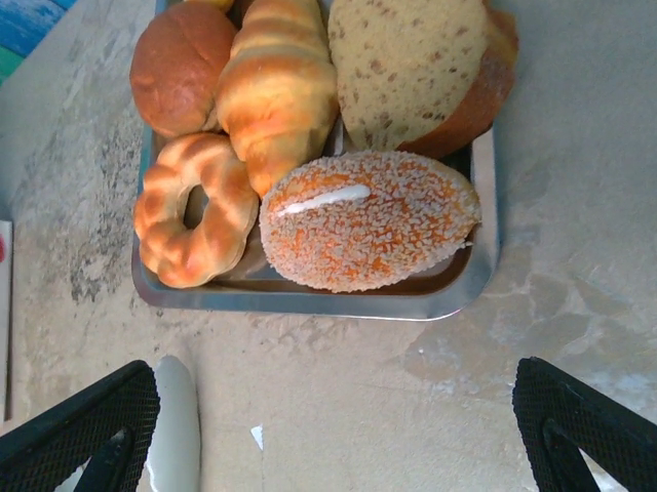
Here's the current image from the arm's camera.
From the TCP, which is closer: the sesame-crusted bun seen at (370, 220) or the silver tray seen at (308, 299)? The sesame-crusted bun.
